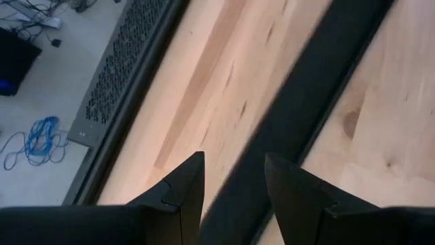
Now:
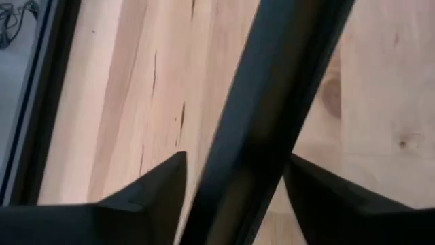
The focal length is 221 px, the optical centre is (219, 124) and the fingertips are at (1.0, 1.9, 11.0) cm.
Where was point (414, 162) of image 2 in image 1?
[392, 178]
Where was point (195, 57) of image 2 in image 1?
[262, 71]
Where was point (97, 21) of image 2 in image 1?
[196, 24]
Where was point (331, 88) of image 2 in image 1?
[351, 118]
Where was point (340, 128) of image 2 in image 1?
[350, 145]
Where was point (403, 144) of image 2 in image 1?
[389, 166]
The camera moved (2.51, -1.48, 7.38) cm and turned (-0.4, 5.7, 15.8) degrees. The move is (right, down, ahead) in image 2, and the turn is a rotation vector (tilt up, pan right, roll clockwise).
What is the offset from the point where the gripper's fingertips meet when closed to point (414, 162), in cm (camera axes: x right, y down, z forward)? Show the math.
In image 1: (392, 178)
Lens distortion: small
Without the rotation = (392, 178) rotated by (0.4, -5.7, -15.8) degrees = (366, 130)
Shift in x = 366 − 414 = -48 px
Pixels from centre = 366 − 219 = 147 px
Depth = (focal length × move right − pixels from centre × move ahead) ÷ shift = (221 × 2.51 − 147 × 7.38) ÷ (-48) = (554.71 − 1084.86) ÷ (-48) = -530.15 ÷ (-48) = 11.0 cm
Right of the camera ≈ 9.9 cm
Down from the camera ≈ 1.9 cm
Offset = (right, down, depth) − fingertips = (9.9, 1.9, 11.0) − (1.0, 1.9, 11.0) = (8.9, 0.0, 0.0) cm
Would the fingertips close on that exact spot? no
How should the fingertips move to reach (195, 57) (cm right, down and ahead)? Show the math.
In image 1: (262, 71)
Lens distortion: small
Without the rotation = (262, 71) rotated by (0.4, -5.7, -15.8) degrees = (224, 63)
Shift in x = 224 − 195 = 29 px
Pixels from centre = 224 − 219 = 5 px
Depth = (focal length × move right − pixels from centre × move ahead) ÷ shift = (221 × 2.51 − 5 × 7.38) ÷ 29 = (554.71 − 36.9) ÷ 29 = 517.81 ÷ 29 = 17.9 cm
Right of the camera = (x − centre x) × depth ÷ focal length = (195 − 219) × 17.9 ÷ 221 = -1.9 cm
Down from the camera = (y − centre y) × depth ÷ focal length = (57 − 124) × 17.9 ÷ 221 = -5.4 cm
Offset = (right, down, depth) − fingertips = (-1.9, -5.4, 17.9) − (1.0, 1.9, 11.0) = (-2.9, -7.3, 6.9) cm
Would the fingertips close on that exact spot? no
